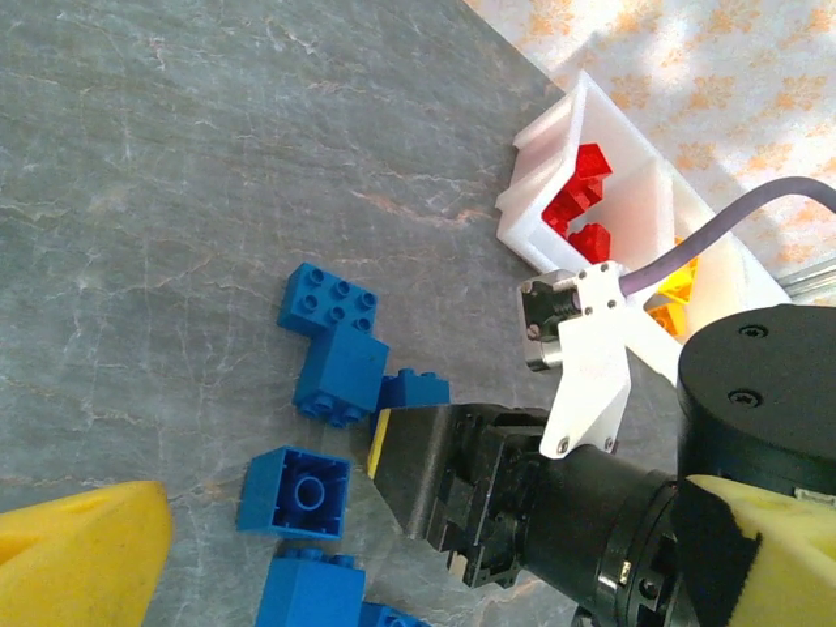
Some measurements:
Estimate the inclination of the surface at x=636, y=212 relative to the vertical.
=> approx. 1 deg
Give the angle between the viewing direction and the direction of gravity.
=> approx. 43 deg
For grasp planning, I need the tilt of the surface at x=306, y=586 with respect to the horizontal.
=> approx. 1 deg
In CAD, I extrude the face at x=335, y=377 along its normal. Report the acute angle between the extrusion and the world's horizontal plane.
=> approx. 89 deg
